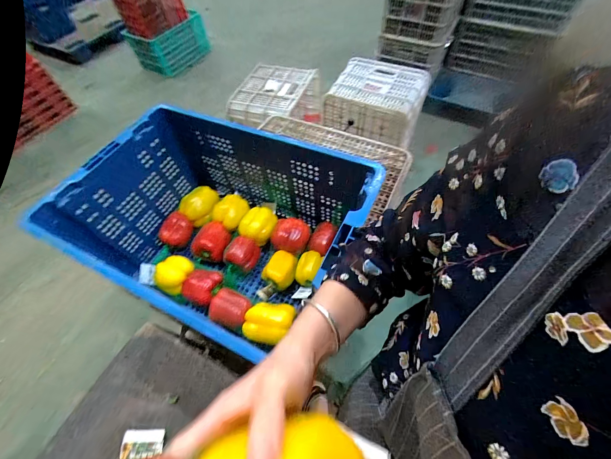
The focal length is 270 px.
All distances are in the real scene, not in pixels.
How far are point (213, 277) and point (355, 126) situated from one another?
3.329ft

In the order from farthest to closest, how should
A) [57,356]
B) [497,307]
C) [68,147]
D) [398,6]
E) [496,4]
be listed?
[68,147] > [398,6] > [496,4] > [57,356] > [497,307]

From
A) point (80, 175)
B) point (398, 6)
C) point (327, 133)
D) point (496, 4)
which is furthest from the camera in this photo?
point (398, 6)

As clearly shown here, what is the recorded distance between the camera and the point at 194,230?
806 mm

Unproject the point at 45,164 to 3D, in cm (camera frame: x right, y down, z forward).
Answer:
(-180.4, -44.8, 186.9)

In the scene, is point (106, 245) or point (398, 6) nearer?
point (106, 245)

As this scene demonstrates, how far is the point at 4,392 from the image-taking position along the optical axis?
119.7 centimetres

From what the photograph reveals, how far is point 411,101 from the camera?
118.0 cm

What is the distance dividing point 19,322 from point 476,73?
302.2 centimetres

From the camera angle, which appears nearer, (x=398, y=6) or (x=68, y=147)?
(x=398, y=6)

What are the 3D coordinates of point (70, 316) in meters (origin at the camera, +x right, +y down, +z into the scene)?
(-1.197, 0.445, 1.372)

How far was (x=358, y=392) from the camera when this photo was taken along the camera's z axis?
0.41 m

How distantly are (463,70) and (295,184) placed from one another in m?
1.74

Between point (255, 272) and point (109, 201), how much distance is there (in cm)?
39.1

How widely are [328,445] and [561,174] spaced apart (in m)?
0.22

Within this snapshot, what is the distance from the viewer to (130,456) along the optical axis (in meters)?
0.38

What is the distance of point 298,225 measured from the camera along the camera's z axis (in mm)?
705

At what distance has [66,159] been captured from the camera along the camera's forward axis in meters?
1.94

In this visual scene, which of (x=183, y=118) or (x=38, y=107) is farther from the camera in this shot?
(x=38, y=107)

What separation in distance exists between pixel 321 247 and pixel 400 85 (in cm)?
95.4

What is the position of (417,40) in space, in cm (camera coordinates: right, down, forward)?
(67.9, -114.4, 163.0)

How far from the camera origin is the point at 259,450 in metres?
0.16

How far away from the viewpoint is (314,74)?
1468mm
